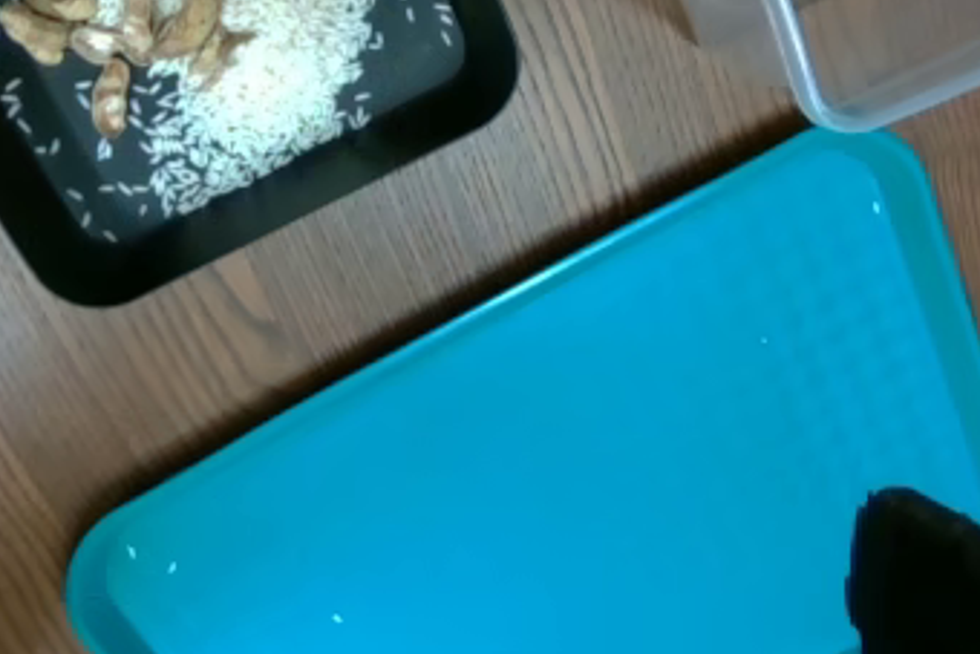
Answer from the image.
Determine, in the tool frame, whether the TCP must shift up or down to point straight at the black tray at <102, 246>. Down
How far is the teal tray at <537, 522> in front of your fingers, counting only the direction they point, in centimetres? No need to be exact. About 25 cm
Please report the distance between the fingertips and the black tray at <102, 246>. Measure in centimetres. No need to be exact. About 29 cm
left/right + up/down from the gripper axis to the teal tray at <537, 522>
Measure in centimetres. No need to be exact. Right 6 cm and down 25 cm
